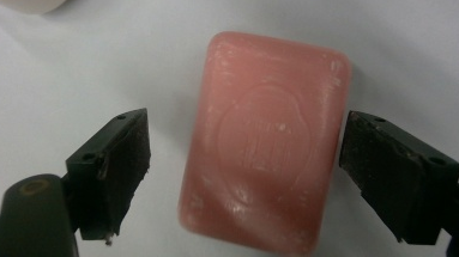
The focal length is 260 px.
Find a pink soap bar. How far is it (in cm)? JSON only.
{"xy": [275, 86], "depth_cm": 9.0}
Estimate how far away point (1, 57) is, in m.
0.14
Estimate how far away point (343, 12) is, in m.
0.12
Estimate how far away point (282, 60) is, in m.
0.09
